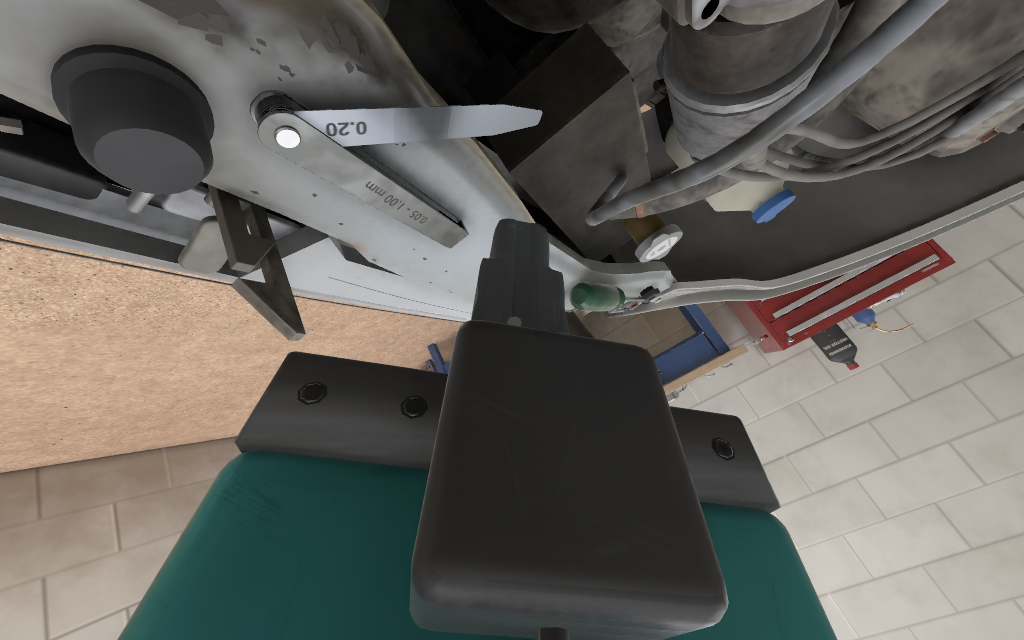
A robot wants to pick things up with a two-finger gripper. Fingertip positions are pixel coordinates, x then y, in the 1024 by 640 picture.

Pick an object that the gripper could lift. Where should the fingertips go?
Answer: [[354, 213], [528, 56]]

